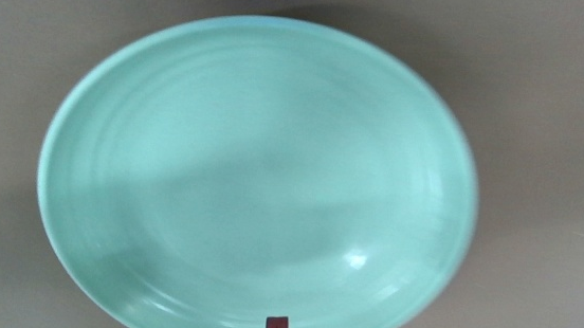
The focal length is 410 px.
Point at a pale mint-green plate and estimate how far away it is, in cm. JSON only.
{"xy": [243, 169], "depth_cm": 19.8}
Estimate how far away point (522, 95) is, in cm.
18.8
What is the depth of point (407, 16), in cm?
16.6
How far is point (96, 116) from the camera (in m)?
0.168
